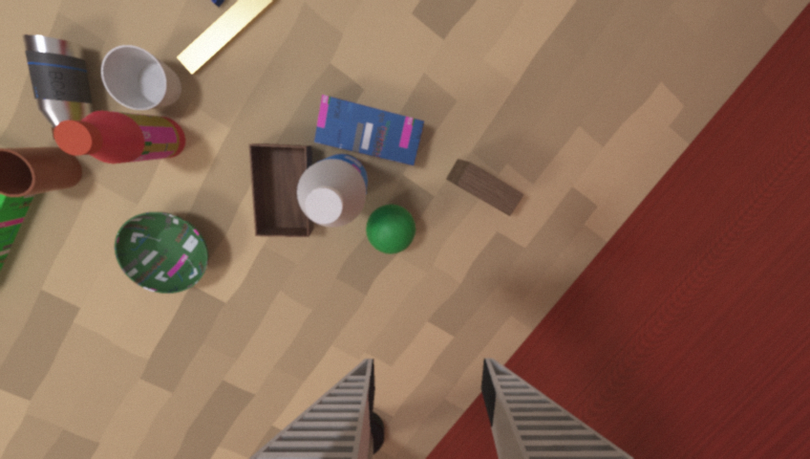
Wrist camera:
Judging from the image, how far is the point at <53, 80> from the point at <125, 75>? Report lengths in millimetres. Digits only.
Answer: 64
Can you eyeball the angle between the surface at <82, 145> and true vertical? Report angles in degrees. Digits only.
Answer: 90
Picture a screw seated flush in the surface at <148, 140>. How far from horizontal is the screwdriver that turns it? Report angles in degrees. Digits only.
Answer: 0
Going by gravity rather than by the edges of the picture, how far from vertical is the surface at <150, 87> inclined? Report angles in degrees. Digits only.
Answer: 90
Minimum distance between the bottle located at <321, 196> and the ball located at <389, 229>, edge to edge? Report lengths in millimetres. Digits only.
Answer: 23
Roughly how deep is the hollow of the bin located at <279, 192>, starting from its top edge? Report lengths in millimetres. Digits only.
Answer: 39
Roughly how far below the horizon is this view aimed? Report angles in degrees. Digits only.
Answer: 74
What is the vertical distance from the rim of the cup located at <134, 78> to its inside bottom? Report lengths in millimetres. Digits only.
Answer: 43
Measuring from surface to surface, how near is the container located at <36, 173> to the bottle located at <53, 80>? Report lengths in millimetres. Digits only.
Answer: 18
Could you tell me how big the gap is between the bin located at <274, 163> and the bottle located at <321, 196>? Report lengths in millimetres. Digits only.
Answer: 7
